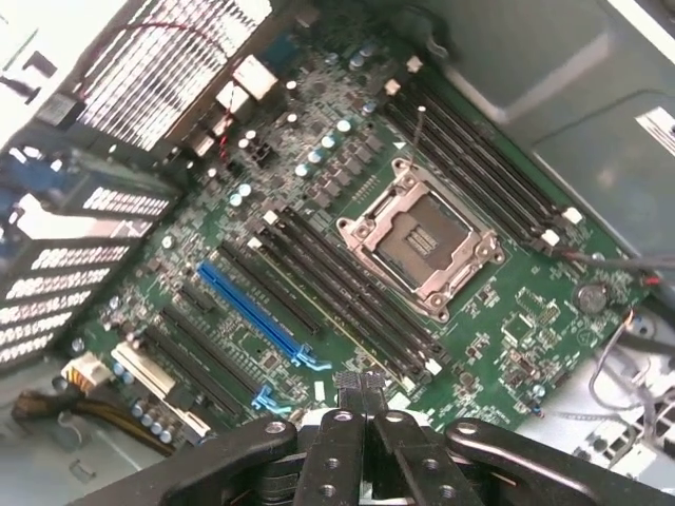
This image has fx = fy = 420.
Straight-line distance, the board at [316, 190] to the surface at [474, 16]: 5.5 inches.
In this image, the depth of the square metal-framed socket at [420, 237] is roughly 11.5 inches.
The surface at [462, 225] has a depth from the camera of 11.3 inches.
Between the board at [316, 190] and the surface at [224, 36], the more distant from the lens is the board at [316, 190].
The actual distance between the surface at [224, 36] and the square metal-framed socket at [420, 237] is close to 6.9 inches.
